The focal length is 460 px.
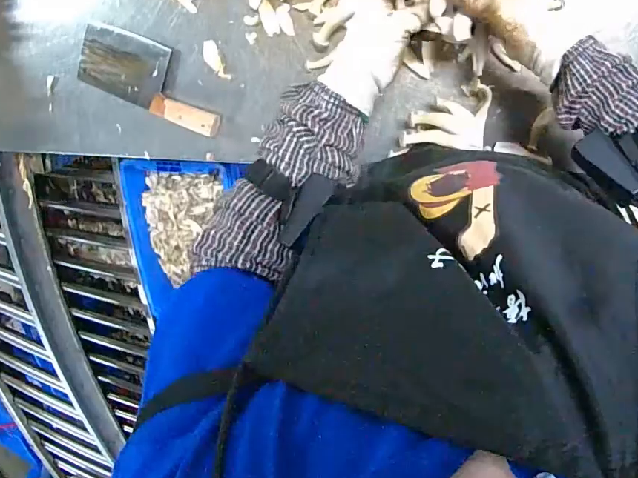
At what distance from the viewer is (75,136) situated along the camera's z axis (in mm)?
725

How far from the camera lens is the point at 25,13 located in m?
0.65

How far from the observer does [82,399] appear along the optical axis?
1149mm

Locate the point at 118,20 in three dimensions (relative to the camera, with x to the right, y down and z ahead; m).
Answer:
(-0.333, -0.322, 0.609)

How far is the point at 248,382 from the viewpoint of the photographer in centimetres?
26.9

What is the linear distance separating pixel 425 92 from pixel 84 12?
0.57 metres

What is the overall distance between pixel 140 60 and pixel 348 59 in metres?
0.38

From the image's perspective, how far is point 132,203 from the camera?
4.484 feet

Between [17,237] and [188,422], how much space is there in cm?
100.3

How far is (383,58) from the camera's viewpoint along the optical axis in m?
0.41

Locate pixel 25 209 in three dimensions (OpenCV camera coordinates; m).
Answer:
(-0.743, -0.034, 0.966)

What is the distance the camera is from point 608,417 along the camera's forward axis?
174mm

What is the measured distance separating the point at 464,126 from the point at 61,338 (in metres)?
1.14

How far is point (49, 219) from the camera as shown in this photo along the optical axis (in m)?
1.55

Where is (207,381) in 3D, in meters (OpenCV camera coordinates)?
(-0.074, 0.093, 0.280)

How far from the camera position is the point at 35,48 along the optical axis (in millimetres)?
668
